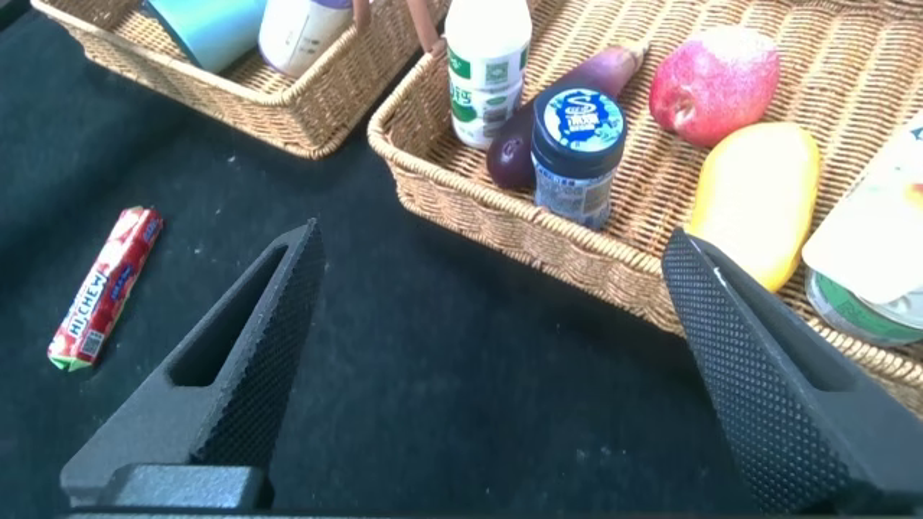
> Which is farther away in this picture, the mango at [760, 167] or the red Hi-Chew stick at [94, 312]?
It's the red Hi-Chew stick.
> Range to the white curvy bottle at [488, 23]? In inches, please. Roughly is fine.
Depth: 10 inches.
